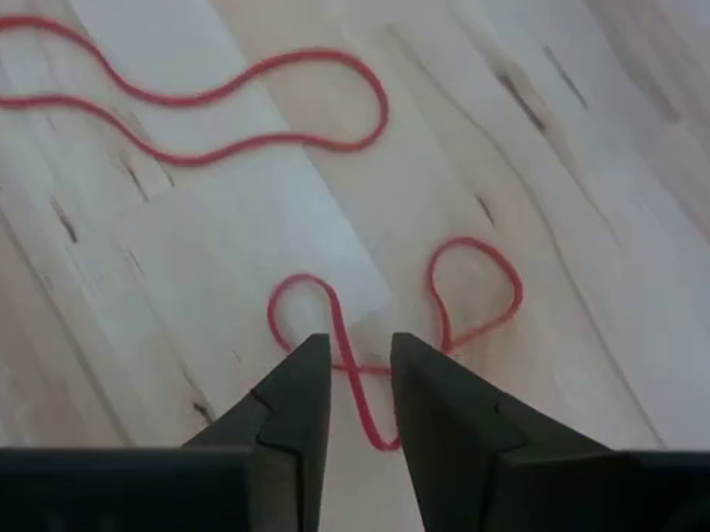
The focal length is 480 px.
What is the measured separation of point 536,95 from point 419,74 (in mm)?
45

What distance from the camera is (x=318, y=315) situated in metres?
0.160

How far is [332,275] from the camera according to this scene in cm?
16.3

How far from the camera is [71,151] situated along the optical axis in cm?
15.5

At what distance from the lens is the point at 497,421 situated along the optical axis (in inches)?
2.68

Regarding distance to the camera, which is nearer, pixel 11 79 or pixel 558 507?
pixel 558 507

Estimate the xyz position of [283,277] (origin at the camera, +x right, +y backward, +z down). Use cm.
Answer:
(-2.4, -16.0, 0.4)

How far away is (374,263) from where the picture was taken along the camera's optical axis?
0.544ft

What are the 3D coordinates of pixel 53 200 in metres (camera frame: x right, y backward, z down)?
(-0.100, -0.152, -0.022)

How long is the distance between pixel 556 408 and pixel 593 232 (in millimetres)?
64

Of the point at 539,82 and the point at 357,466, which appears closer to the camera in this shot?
the point at 357,466

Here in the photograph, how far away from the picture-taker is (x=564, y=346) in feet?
0.565

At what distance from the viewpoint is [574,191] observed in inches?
7.14

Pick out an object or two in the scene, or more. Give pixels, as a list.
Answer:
- twisted red rubber band (345, 349)

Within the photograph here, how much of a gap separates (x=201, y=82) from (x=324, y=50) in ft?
0.150

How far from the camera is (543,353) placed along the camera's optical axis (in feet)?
0.559

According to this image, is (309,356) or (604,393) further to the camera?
(604,393)

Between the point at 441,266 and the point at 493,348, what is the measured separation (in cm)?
3.3
